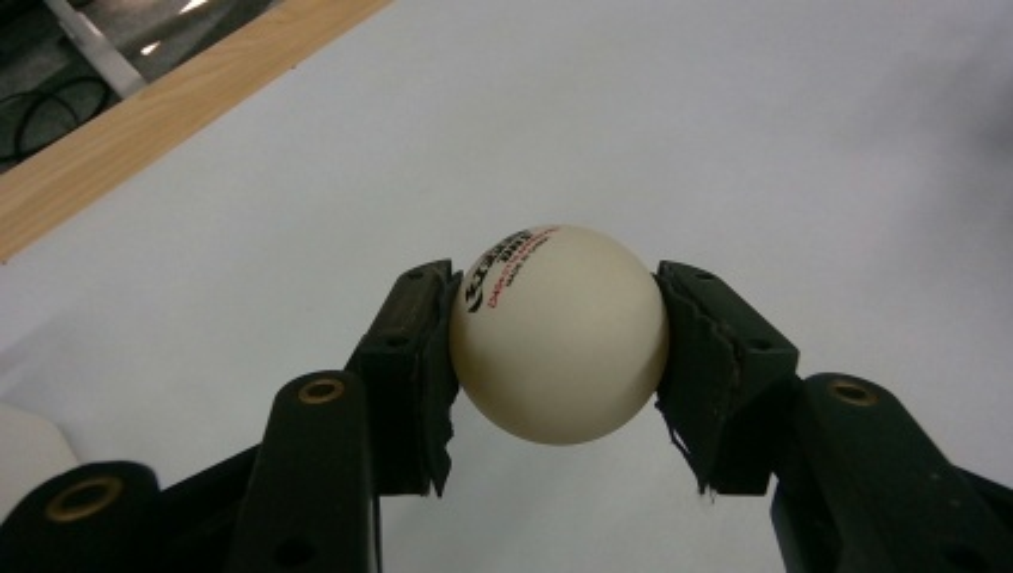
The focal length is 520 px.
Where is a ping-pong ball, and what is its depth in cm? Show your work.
Location: (557, 311)
Opposite edges: (559, 225), (559, 442)
Size in the image = 442 - 225 = 217 px
Physical size: about 3.4 cm
Distance from the camera = focal length * physical size / size in the image = 520 * 3.4 / 217 = 8.1 cm
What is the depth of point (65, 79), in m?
1.312
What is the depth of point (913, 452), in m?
0.051
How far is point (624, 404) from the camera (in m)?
0.079
